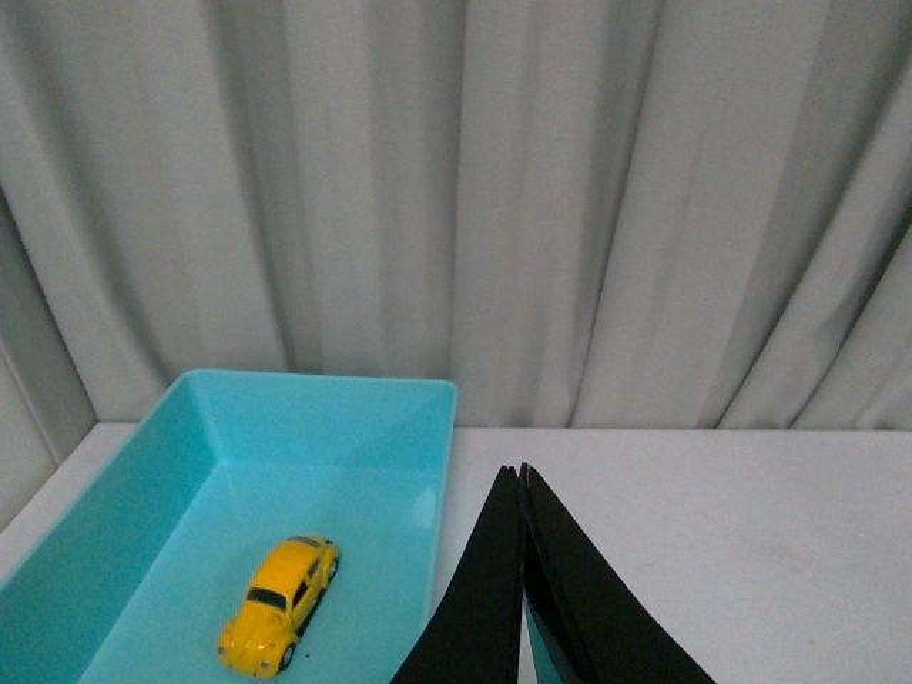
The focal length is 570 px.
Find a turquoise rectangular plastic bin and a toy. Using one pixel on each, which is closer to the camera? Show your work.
Turquoise rectangular plastic bin: at (245, 462), depth: about 53.7 cm
Toy: at (258, 640), depth: about 36.0 cm
Comparison: 36.0 < 53.7
Closer to the camera: toy
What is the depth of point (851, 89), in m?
0.41
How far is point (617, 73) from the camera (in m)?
0.40
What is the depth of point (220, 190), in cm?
42.6
